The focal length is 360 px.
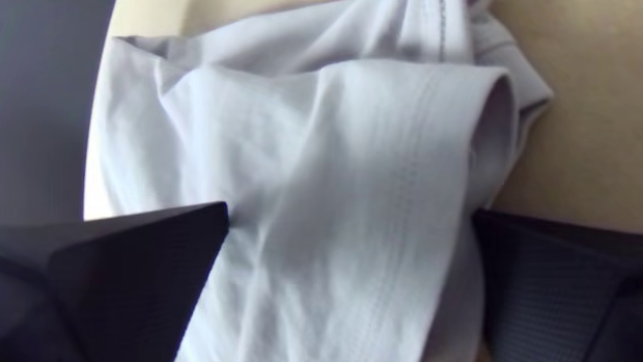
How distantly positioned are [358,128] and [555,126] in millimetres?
59

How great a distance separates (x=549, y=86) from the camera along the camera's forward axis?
3.42 inches

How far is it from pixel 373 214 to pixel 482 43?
0.173 feet

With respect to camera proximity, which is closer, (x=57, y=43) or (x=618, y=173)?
(x=618, y=173)

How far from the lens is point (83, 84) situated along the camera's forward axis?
49.16 inches

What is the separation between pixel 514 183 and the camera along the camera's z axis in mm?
96

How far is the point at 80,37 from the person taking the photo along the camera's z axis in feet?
3.788

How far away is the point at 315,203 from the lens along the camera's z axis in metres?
0.095

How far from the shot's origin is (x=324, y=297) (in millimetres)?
93

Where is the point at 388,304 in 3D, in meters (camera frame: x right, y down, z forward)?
(0.016, 0.031, 0.083)

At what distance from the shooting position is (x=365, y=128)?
86 millimetres

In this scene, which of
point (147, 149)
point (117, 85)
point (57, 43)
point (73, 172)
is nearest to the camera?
point (147, 149)

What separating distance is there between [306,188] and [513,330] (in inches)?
2.55

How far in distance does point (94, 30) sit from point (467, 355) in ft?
5.332

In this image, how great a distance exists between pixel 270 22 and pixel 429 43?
84 millimetres

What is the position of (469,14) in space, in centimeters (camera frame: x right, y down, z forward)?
(4.0, -4.3, 8.1)

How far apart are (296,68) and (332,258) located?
0.074 metres

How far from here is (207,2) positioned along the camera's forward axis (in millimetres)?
221

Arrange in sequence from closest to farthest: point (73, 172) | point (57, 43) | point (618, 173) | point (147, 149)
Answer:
point (618, 173), point (147, 149), point (57, 43), point (73, 172)

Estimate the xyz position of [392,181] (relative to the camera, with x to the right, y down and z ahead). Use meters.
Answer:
(0.016, 0.000, 0.082)

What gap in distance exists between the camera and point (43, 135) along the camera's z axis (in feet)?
3.892

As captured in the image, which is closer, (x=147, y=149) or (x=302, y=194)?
(x=302, y=194)
